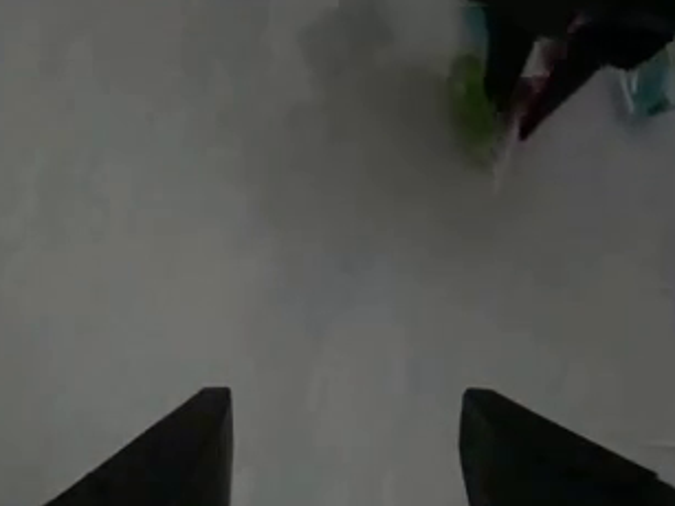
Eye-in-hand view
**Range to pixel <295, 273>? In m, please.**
0.297 metres.

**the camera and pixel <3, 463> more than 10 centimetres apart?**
Yes.

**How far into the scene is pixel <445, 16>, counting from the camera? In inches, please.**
15.2 inches.

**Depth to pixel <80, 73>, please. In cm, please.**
29.1 centimetres.

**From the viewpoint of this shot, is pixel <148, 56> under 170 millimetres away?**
No.

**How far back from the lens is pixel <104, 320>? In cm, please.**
25.8 centimetres.

